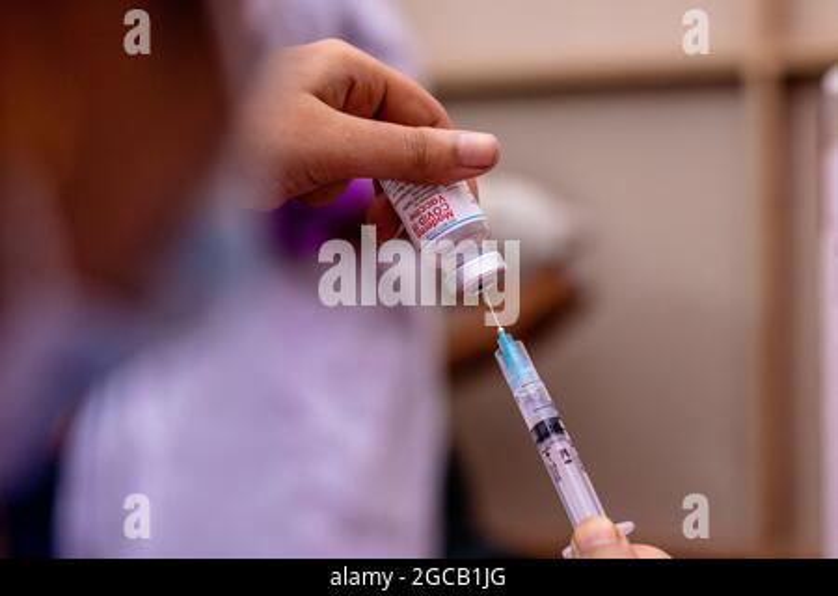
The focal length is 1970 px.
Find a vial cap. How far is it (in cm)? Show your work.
Location: (475, 274)
Edges: (447, 287), (501, 259)
Size in the image = sqrt((501 - 447)^2 + (287 - 259)^2) = 61 px
Real size: about 2.0 cm
Distance = focal length * real size / size in the image = 1970 * 2.0 / 61 = 64.6 cm
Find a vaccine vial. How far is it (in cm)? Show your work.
Location: (449, 231)
Edges: (399, 181), (494, 284)
Size in the image = sqrt((494 - 399)^2 + (284 - 181)^2) = 140 px
Real size: about 4.6 cm
Distance = focal length * real size / size in the image = 1970 * 4.6 / 140 = 64.7 cm
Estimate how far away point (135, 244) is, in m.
0.40
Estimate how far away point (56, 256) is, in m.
0.41
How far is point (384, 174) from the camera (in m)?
0.65
